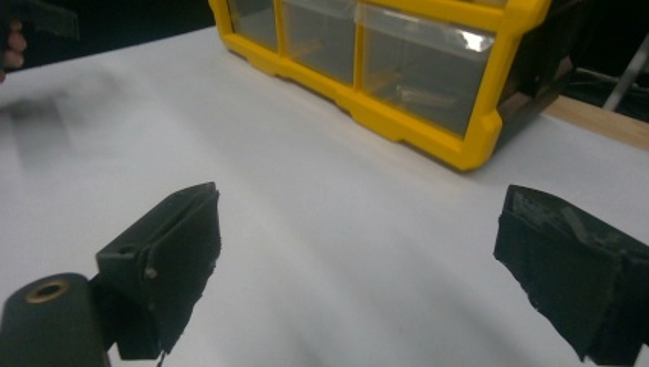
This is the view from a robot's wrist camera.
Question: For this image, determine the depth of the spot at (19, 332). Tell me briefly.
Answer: It's about 5.0 centimeters away.

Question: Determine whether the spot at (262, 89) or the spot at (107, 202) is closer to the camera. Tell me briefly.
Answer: It's the spot at (107, 202).

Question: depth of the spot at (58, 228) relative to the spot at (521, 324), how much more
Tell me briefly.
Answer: The gap is 5.9 centimeters.

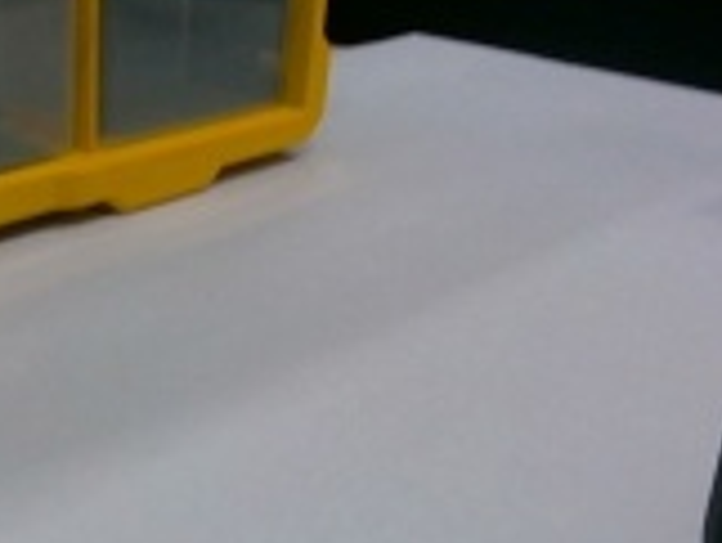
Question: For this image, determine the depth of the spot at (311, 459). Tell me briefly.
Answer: It's about 25.1 centimeters away.

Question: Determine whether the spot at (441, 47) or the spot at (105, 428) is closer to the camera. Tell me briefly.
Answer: It's the spot at (105, 428).

